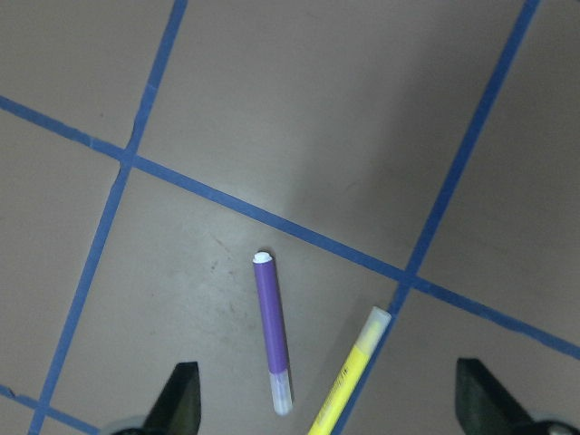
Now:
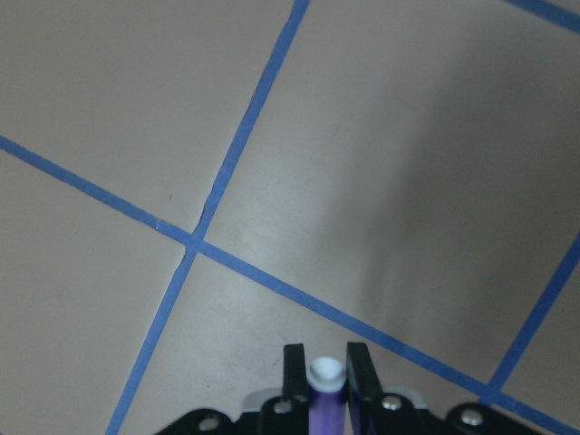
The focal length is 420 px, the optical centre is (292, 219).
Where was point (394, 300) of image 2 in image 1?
[317, 198]
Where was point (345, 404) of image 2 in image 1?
on the gripper
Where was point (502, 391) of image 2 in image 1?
[418, 275]
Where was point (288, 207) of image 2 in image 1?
[214, 116]
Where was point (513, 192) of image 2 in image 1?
[415, 89]
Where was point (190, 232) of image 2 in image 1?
[123, 147]
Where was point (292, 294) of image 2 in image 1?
[223, 200]
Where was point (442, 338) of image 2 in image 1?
[362, 230]
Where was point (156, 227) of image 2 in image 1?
[90, 144]
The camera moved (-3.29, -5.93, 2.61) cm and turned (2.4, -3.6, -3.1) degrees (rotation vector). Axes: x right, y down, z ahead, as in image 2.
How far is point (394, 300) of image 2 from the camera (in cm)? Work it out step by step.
Match in image 1: (317, 198)
Lens distortion: small
Corrected for the turn = (317, 198) rotated by (-2.4, 3.6, 3.1) degrees = (344, 218)
Disparity in y = 218 - 300 = -82 px
Pixels from centre = 218 - 219 = -1 px
Depth = (focal length · move down - pixels from centre · move ahead) / disparity = (420 · (-5.93) - (-1) · 2.61) / (-82) = (-2490.6 - (-2.61)) / (-82) = -2487.99 / (-82) = 30.3 cm
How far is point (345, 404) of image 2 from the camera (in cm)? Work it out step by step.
Match in image 1: it moves with the camera, so can't triangulate
Depth by eye ≈ 11.4 cm
